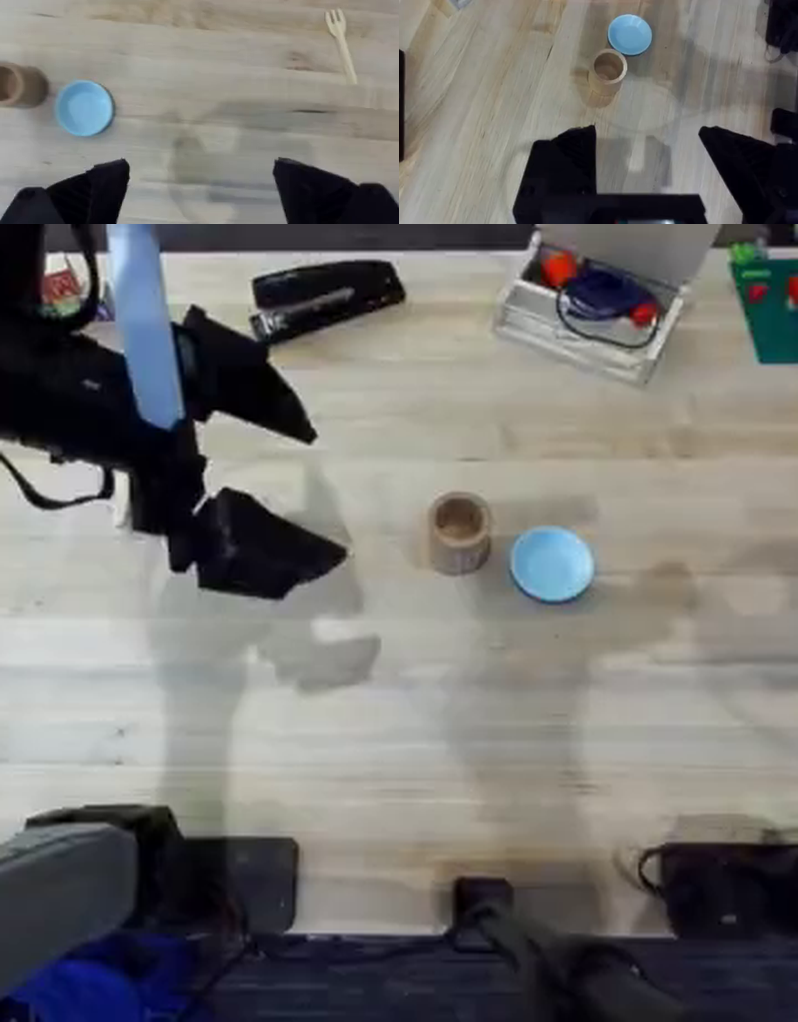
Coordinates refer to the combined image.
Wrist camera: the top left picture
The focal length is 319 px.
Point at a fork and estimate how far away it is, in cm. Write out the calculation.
Position in the image: (341, 40)
Edge pixels: (332, 9), (357, 84)
Size in the image = sqrt((357 - 332)^2 + (84 - 9)^2) = 79 px
Real size ≈ 11.3 cm
Distance = focal length * real size / size in the image = 319 * 11.3 / 79 = 45.6 cm
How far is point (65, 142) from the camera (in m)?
0.461
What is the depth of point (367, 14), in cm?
46.1
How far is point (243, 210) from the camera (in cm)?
47.4
